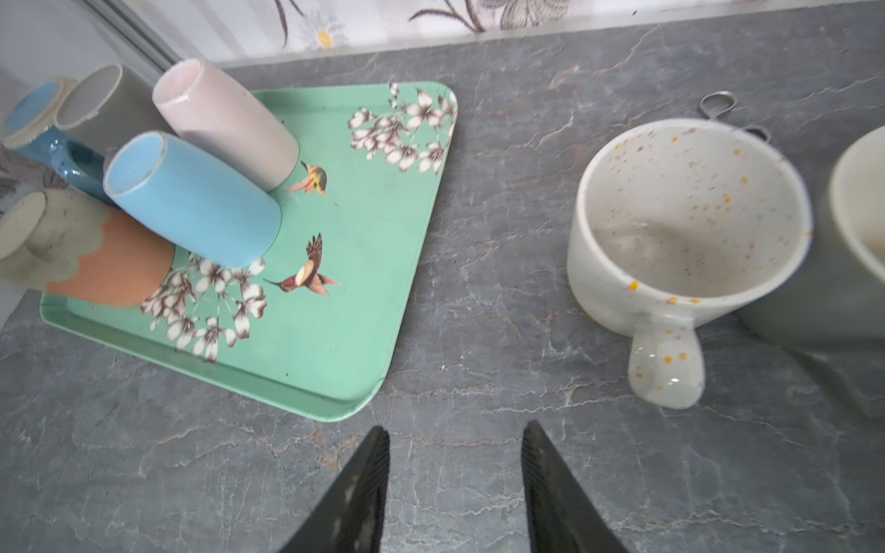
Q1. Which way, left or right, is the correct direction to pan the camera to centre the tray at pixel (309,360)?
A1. Left.

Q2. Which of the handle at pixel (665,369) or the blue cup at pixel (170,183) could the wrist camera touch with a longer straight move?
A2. The blue cup.

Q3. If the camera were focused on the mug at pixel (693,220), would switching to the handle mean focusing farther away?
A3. No.

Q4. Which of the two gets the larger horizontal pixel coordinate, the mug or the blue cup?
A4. The mug.

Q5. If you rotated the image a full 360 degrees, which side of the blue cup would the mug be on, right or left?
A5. Right.

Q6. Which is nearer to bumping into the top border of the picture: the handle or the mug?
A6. The mug.

